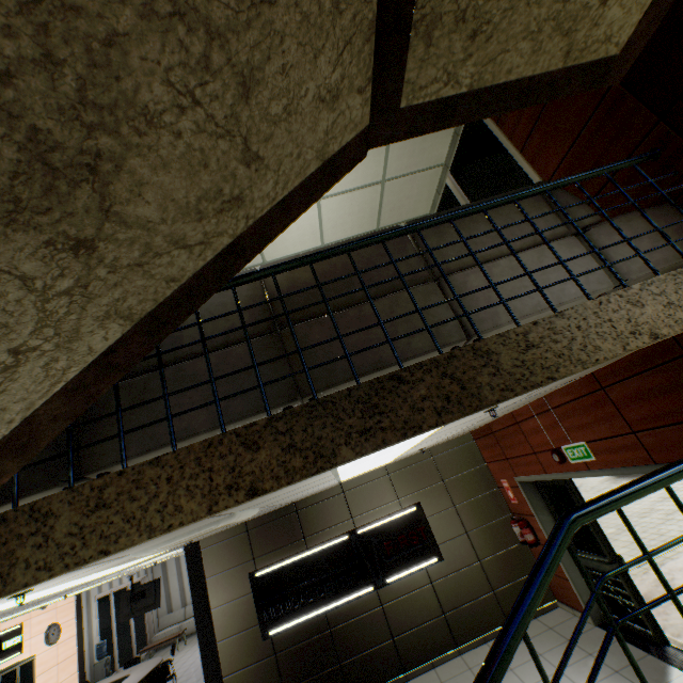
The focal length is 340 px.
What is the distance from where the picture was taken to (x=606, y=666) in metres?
4.42

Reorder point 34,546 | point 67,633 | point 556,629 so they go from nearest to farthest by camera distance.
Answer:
point 34,546 < point 556,629 < point 67,633

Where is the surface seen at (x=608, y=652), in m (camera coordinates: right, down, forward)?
(3.63, 4.22, 4.63)

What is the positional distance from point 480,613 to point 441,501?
74.6 inches

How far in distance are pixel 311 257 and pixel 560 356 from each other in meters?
1.48

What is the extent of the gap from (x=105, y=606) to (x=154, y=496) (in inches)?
693

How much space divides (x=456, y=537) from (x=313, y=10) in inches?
304

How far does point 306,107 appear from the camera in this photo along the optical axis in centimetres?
163

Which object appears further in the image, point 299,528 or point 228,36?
point 299,528

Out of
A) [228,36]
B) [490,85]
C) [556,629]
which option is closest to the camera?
[228,36]

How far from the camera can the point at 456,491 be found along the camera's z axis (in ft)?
22.8

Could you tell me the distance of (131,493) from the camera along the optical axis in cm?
140

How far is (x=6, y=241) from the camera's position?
1.00 metres

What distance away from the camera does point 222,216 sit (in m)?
1.61

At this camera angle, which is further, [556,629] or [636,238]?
[556,629]

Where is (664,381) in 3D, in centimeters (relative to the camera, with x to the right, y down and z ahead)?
(287, 36, 304)

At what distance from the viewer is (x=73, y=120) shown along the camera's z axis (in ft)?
3.15

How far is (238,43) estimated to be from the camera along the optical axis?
1.20 metres

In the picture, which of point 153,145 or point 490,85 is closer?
point 153,145

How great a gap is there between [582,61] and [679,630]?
265 inches

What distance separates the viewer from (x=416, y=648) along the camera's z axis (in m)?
5.96

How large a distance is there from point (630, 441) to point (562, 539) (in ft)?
10.5

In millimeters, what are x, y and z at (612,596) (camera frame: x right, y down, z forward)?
(4023, 3785, 5078)
